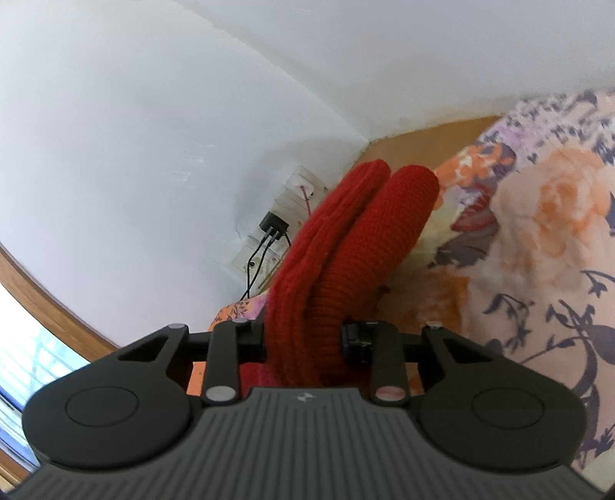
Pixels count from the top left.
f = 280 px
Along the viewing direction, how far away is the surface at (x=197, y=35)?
roughly 47.6 cm
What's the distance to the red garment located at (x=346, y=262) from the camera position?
roughly 12.1 cm
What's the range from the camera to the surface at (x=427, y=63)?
roughly 29.2 cm
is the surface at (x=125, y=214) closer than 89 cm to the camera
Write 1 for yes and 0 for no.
1
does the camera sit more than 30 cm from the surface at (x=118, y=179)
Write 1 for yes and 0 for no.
1
